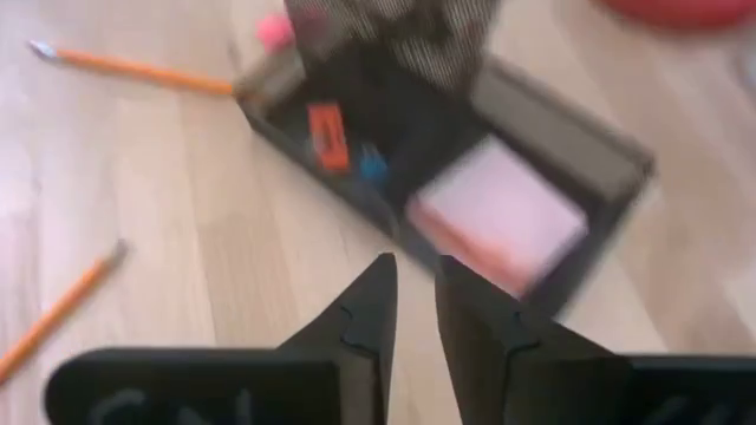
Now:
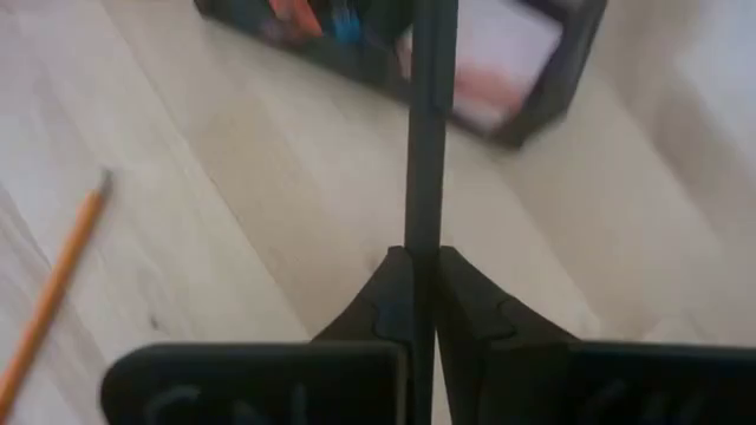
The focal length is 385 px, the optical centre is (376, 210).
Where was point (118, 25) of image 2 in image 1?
[184, 123]
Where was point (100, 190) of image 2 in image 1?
[109, 261]
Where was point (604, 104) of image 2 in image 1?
[625, 304]
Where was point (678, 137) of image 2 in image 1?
hidden
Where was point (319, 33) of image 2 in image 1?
[346, 165]
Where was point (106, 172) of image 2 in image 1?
[122, 246]
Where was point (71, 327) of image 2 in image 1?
[27, 385]
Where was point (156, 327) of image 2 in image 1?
hidden
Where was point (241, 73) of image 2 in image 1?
[267, 186]
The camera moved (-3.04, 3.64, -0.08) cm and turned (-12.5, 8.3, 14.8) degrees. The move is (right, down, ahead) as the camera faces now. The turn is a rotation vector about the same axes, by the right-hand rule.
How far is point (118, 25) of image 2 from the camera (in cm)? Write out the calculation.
In image 1: (184, 123)
Lens distortion: small
Corrected for the turn = (184, 123) rotated by (12.5, -8.3, -14.8) degrees = (61, 87)
Shift in y = 87 − 25 = 62 px
Pixels from centre = 87 − 210 = -123 px
Depth = (focal length × move down − pixels from centre × move ahead) ÷ shift = (385 × 3.64 − (-123) × (-0.08)) ÷ 62 = (1401.4 − 9.84) ÷ 62 = 1391.56 ÷ 62 = 22.4 cm
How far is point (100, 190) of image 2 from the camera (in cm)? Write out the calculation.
In image 1: (109, 261)
Lens distortion: small
Corrected for the turn = (109, 261) rotated by (12.5, -8.3, -14.8) degrees = (40, 259)
Shift in y = 259 − 190 = 69 px
Pixels from centre = 259 − 210 = 49 px
Depth = (focal length × move down − pixels from centre × move ahead) ÷ shift = (385 × 3.64 − 49 × (-0.08)) ÷ 69 = (1401.4 − (-3.92)) ÷ 69 = 1405.32 ÷ 69 = 20.4 cm
